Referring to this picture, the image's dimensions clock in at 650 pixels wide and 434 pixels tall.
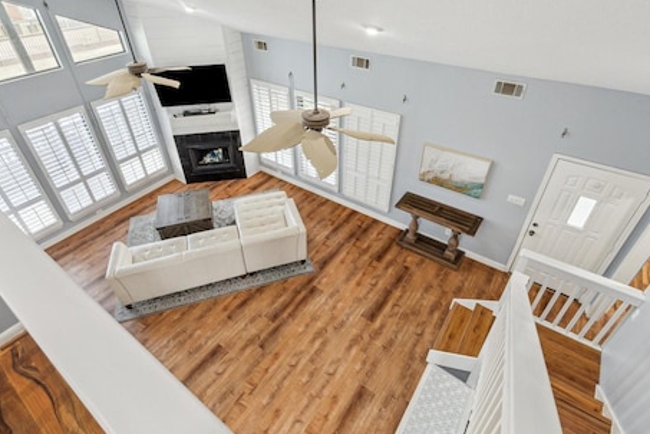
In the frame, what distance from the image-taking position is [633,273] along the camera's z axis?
411cm

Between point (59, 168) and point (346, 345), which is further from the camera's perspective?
point (59, 168)

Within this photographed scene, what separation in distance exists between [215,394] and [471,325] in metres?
2.82

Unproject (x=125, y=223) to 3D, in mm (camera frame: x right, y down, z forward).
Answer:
(-3586, 85, 5800)

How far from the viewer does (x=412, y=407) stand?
3.25 metres

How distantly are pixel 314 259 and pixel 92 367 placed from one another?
4.62 meters

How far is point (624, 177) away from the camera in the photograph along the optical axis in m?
3.72

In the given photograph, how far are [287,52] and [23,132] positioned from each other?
4120 millimetres

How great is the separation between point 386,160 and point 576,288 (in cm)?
296

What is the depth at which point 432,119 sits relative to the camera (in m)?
4.58

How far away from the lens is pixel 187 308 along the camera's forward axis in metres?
4.45

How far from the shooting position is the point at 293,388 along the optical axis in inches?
147

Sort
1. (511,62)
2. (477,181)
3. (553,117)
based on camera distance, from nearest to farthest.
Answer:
1. (511,62)
2. (553,117)
3. (477,181)

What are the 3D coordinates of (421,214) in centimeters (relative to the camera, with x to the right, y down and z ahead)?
(141, -7, 502)

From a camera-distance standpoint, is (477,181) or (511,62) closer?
(511,62)

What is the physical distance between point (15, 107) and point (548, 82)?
692 centimetres

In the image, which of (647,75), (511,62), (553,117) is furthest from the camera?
(553,117)

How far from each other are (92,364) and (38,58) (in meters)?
5.95

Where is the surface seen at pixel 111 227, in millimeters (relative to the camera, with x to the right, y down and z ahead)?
(-3779, 159, 5700)

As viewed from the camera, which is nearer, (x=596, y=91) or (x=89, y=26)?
(x=596, y=91)

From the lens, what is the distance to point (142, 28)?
490 centimetres

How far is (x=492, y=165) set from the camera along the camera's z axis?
14.6 ft

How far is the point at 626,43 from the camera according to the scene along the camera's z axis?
1748 mm
